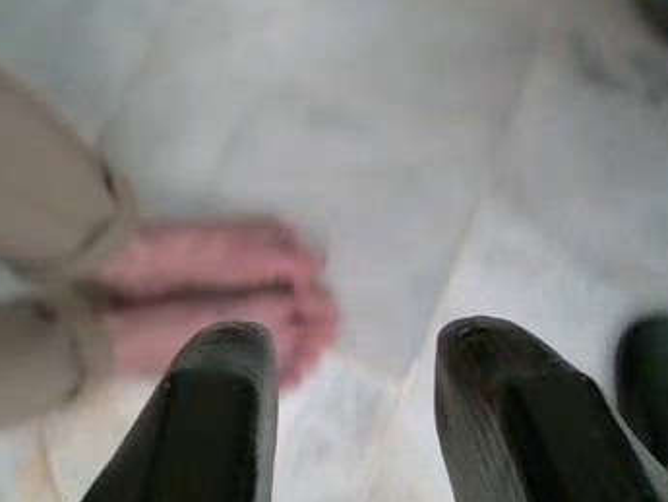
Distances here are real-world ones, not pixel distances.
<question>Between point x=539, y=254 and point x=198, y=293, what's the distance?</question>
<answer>28.2 centimeters.</answer>
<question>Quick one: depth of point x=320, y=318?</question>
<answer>66.3 centimeters.</answer>
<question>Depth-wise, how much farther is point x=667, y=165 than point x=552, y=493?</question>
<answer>56.7 centimeters.</answer>
